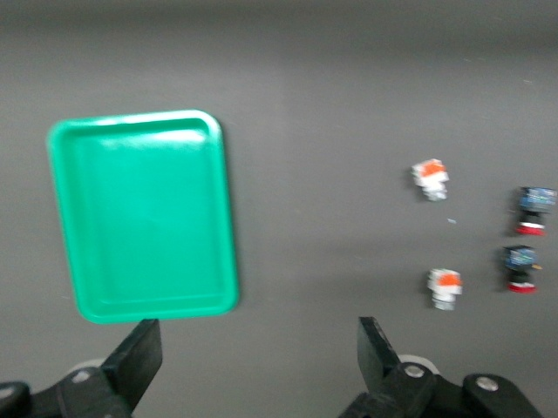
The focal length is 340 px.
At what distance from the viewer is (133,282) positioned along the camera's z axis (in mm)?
577

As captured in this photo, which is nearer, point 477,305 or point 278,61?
point 278,61

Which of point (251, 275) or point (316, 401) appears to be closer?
point (251, 275)

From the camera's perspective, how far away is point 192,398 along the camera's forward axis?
61.4cm

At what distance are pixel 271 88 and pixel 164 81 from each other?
17.0cm

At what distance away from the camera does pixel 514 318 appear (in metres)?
0.600

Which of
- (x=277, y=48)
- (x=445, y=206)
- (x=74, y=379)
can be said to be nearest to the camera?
(x=74, y=379)

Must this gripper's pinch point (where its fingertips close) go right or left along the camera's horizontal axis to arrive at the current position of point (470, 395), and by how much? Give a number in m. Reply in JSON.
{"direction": "right", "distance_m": 0.063}

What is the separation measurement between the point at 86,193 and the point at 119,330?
245mm

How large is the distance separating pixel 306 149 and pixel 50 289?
1.641 ft

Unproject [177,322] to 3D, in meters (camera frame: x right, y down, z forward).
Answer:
(-0.183, 0.193, 0.591)

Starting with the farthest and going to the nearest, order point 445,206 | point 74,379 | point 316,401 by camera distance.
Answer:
point 316,401, point 445,206, point 74,379

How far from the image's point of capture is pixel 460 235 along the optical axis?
1.891ft

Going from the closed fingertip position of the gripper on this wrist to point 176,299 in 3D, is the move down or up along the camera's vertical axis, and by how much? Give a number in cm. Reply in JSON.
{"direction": "down", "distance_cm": 8.7}

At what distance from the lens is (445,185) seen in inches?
22.17

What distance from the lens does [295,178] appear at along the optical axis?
1.827ft

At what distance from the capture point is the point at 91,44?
0.521 m

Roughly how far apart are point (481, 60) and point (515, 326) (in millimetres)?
464

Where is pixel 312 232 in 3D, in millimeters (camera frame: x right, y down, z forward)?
(52, 34, 571)

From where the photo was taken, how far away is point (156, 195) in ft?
1.823

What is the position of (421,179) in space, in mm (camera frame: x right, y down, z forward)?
(223, -52, 536)

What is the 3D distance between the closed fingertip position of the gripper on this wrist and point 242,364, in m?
0.492

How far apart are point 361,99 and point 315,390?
0.517 metres

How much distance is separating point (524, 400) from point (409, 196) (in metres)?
0.502

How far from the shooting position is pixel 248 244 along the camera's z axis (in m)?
0.571

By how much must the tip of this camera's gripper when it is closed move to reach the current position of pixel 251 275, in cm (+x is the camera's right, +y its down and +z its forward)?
(-4.1, 4.6, 41.6)

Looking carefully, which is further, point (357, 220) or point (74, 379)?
point (357, 220)
